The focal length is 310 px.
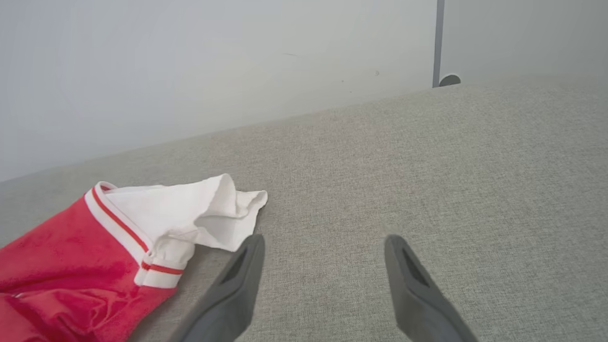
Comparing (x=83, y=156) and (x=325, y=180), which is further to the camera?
(x=83, y=156)

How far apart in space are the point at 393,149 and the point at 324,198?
0.088 meters

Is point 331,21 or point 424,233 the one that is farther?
point 331,21

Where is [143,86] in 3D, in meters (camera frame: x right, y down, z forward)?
(-0.280, -0.148, 0.565)

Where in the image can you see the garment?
(49, 289)

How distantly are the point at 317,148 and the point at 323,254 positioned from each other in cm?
13.2

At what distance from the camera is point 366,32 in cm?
52.1

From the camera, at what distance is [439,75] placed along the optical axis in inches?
23.81

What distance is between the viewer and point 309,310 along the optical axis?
7.57 inches

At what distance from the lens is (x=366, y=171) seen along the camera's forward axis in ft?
0.905

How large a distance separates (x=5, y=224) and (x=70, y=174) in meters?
0.092

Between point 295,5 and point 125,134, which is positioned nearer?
point 295,5

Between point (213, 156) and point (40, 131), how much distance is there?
1.595 feet

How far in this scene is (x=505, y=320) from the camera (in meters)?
0.163

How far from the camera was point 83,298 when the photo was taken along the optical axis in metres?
0.188

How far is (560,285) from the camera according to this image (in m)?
0.170

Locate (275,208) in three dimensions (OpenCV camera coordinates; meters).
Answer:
(-0.024, 0.032, 0.264)

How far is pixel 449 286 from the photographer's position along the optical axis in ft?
0.603
